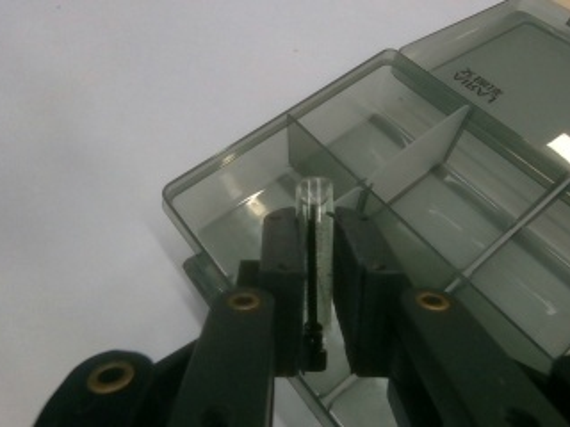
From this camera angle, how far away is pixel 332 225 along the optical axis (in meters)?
0.092

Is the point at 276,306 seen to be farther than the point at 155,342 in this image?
No

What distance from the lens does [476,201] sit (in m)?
0.189

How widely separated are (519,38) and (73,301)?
11.35 inches

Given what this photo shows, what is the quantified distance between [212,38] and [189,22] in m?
0.025

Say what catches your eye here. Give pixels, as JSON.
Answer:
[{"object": "small clear tube", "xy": [312, 233]}]

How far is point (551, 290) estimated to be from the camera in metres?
0.168

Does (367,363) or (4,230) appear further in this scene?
(4,230)

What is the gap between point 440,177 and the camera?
0.195 meters

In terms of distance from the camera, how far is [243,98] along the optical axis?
0.754ft

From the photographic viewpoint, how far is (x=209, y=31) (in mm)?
260

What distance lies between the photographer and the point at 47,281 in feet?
0.582

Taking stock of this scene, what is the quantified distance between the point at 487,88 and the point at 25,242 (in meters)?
0.258

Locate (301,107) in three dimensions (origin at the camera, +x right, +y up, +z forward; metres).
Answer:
(0.007, 0.047, 0.172)

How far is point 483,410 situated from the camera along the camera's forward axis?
0.152 feet

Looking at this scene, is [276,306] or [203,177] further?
[203,177]

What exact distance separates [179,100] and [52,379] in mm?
158

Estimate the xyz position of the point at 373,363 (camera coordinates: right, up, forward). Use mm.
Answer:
(17, -29, 75)
